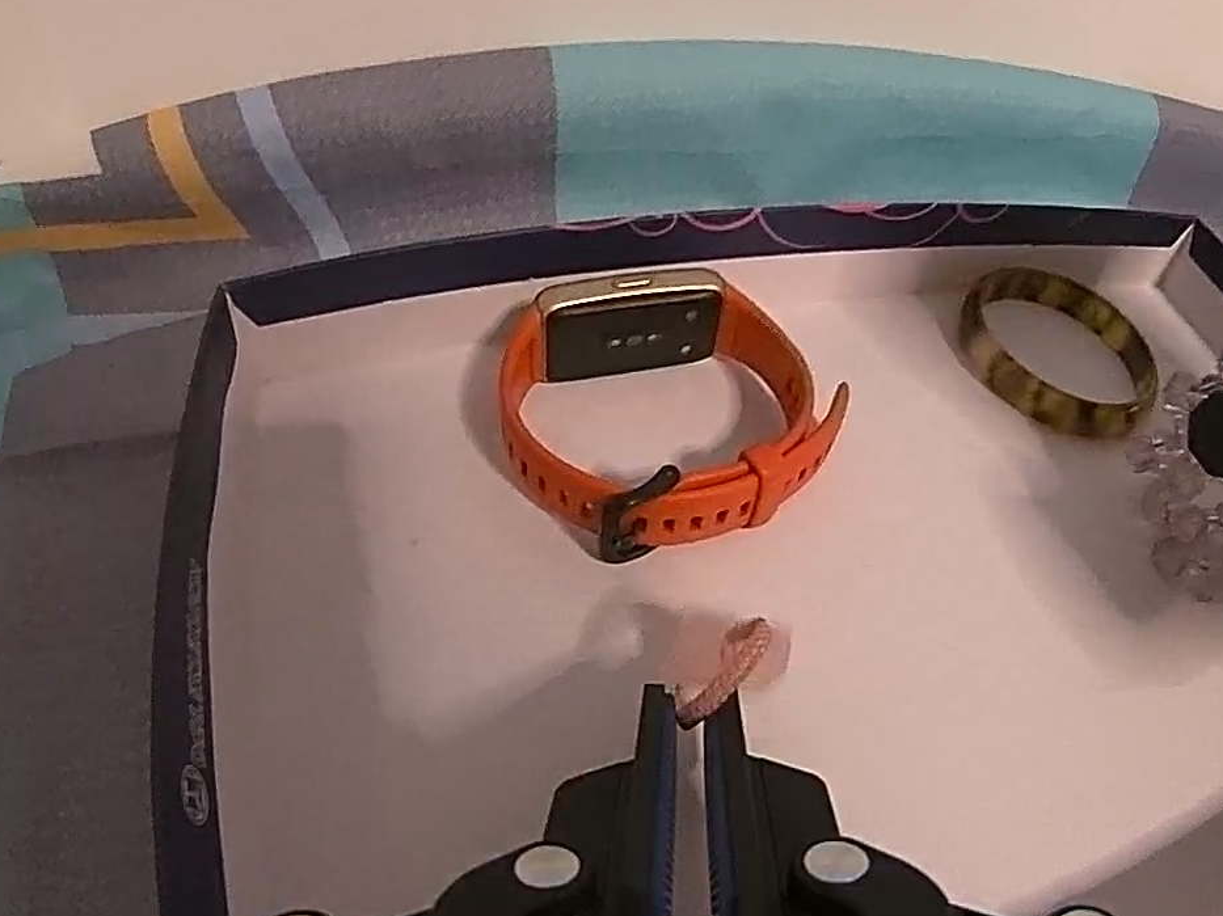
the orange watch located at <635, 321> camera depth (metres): 0.174
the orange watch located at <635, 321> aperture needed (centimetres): 6.7
